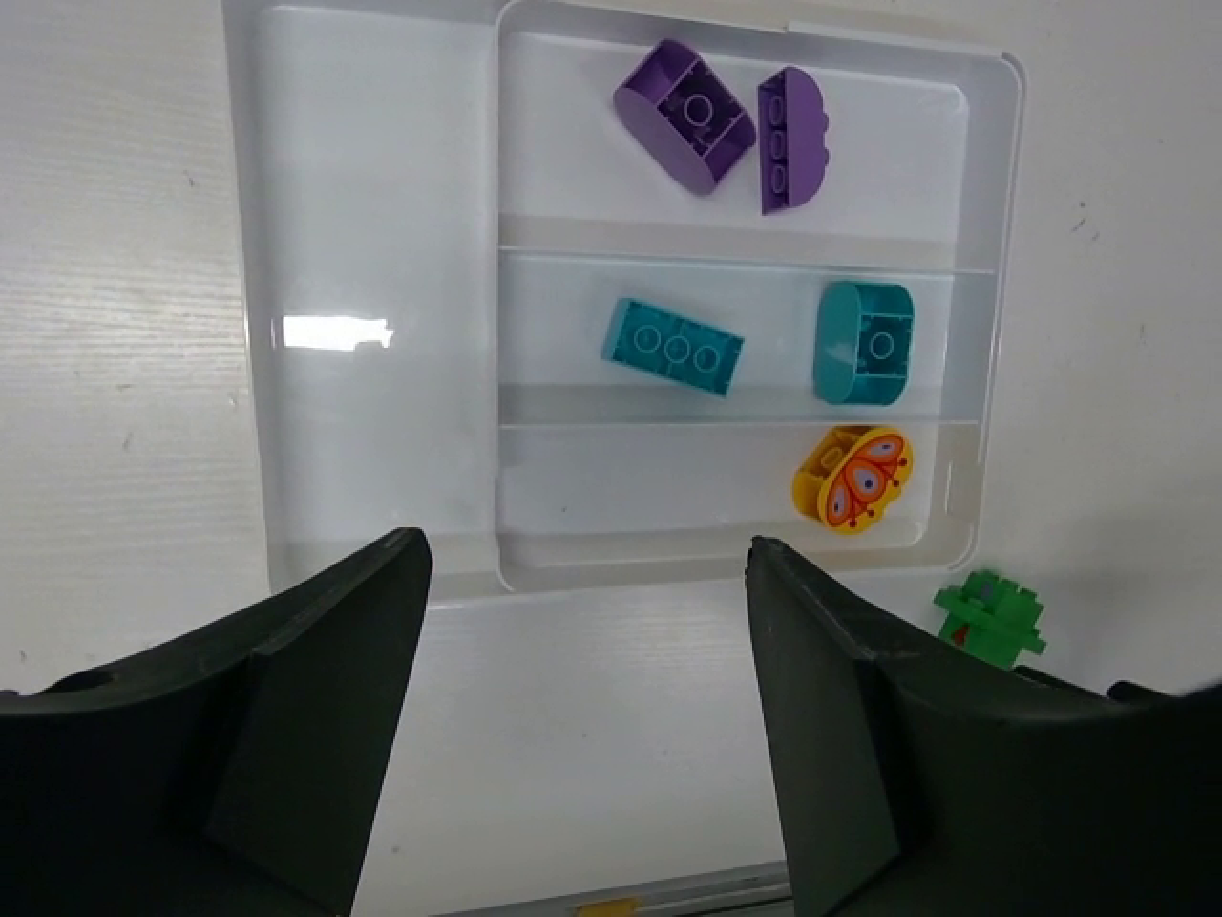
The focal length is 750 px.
Prompt: Can you estimate how wide the purple lego at (x=673, y=104) actually is in mm?
Response: Roughly 60 mm

Prompt: Tell me the distance from the camera to the teal lego block at (x=652, y=339). Give it in mm.
Response: Roughly 368 mm

Prompt: Tell me the width of the teal lego block at (x=652, y=339) in the real world. Give it in mm.
Response: Roughly 31 mm

Prompt: what's the real distance the green lego at (x=995, y=612) to the purple lego at (x=673, y=104)
Give it in mm.
Response: Roughly 336 mm

